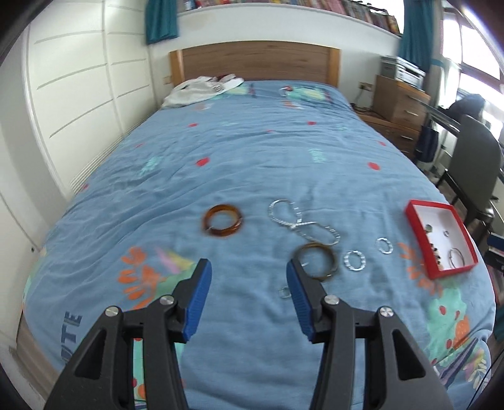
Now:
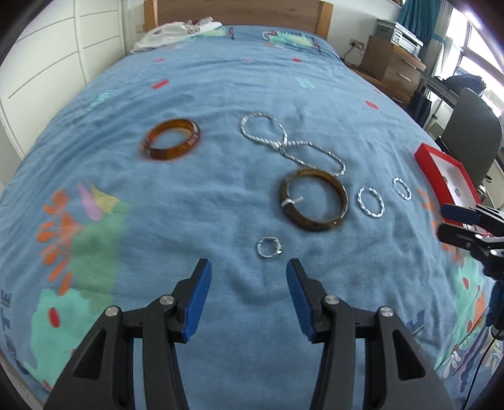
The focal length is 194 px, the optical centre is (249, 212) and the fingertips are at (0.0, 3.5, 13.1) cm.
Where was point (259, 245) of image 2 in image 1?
[280, 291]
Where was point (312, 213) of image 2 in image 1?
[313, 271]
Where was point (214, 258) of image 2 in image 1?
[254, 297]
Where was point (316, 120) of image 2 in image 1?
[322, 199]
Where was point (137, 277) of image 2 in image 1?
[210, 309]
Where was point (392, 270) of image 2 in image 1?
[366, 305]
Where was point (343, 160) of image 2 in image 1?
[338, 232]
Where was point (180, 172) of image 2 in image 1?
[232, 246]
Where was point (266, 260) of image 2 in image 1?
[284, 299]
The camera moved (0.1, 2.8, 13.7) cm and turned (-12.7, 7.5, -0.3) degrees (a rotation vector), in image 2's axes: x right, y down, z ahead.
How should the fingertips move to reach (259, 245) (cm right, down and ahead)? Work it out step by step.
Match in image 1: (280, 291)
Lens distortion: small
Without the rotation = (280, 291) rotated by (12.7, -7.5, 0.3) degrees = (253, 244)
Shift in x = 253 - 259 = -6 px, too small to triangulate
Depth by eye ≈ 16.7 cm
Right of the camera = (x - centre x) · depth / focal length = (259 - 249) · 16.7 / 194 = 0.9 cm
Down from the camera = (y - centre y) · depth / focal length = (245 - 212) · 16.7 / 194 = 2.8 cm
Offset = (right, down, depth) - fingertips = (0.9, 2.8, 16.7) - (0.0, 3.5, 13.1) = (0.9, -0.7, 3.6) cm
Is that point where the fingertips would close? no
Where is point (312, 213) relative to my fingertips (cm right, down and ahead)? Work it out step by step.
Match in image 1: (313, 271)
Lens distortion: too large to triangulate
Depth by eye ≈ 18.5 cm
Right of the camera ≈ 6.2 cm
Down from the camera ≈ 0.1 cm
Offset = (right, down, depth) - fingertips = (6.2, 0.1, 18.5) - (0.0, 3.5, 13.1) = (6.2, -3.4, 5.4) cm
Is that point where the fingertips would close? no
